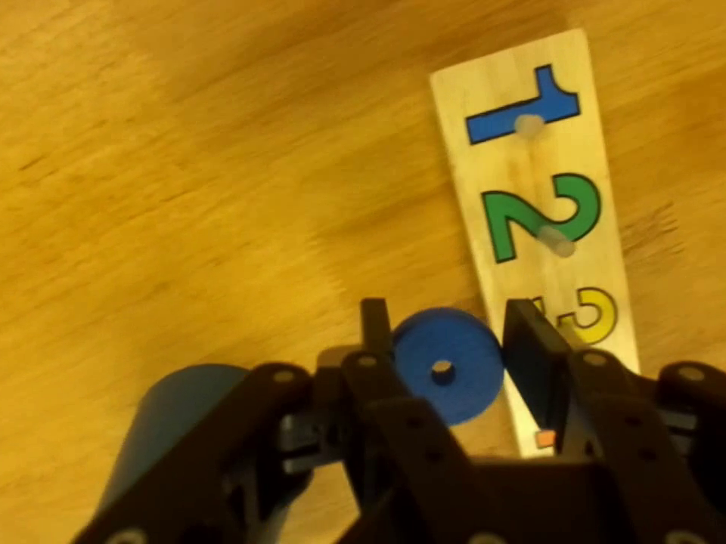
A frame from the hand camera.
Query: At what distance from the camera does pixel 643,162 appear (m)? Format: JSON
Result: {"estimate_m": 0.208}
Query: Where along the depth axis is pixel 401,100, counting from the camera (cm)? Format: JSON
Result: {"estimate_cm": 20.0}
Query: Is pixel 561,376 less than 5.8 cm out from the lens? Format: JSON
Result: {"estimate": false}
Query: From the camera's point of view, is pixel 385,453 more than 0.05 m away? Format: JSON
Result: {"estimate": true}
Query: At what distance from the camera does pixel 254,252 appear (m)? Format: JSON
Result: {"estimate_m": 0.218}
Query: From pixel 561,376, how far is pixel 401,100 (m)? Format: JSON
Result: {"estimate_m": 0.115}
